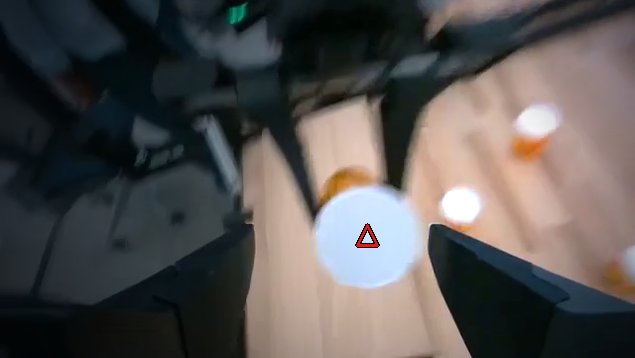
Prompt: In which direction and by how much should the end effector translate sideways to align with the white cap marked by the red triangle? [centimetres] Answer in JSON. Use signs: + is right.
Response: {"right_cm": 1.2}

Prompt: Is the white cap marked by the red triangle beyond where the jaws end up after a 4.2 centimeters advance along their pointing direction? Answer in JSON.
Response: {"result": false}

